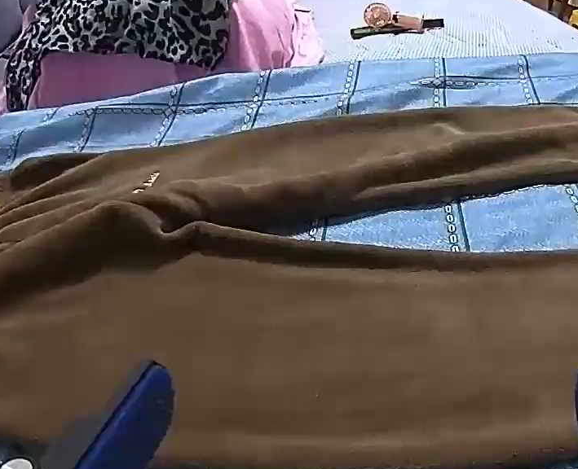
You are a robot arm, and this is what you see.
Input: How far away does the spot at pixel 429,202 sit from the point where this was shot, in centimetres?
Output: 49
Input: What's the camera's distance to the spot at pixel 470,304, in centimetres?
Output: 36
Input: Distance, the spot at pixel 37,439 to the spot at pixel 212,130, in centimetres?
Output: 47
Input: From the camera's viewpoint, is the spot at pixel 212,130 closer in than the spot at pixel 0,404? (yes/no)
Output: No.
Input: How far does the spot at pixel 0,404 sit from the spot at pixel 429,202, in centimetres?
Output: 44
